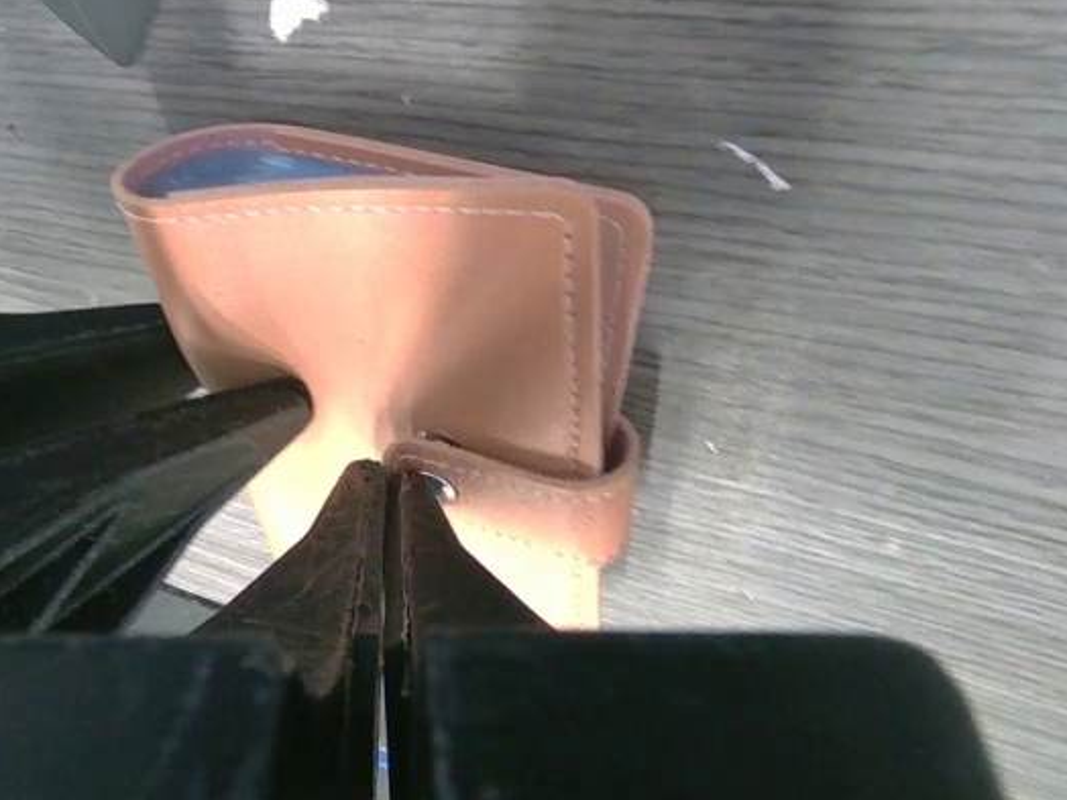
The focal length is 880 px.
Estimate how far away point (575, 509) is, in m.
0.136
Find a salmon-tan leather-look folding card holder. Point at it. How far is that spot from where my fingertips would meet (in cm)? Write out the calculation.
Where the fingertips would meet: at (387, 482), depth ≈ 14.9 cm
Salmon-tan leather-look folding card holder: at (416, 277), depth ≈ 12.2 cm
Forward = object depth - fingertip depth = 12.2 - 14.9 = -2.7 cm
Right of the fingertips ≈ 0.5 cm
Down from the fingertips ≈ -3.1 cm
Total distance = sqrt(forward^2 + right^2 + down^2) = sqrt((-2.7)^2 + 0.5^2 + (-3.1)^2) = 4.1 cm
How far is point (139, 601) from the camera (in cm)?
15.6
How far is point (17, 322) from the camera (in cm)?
13.8
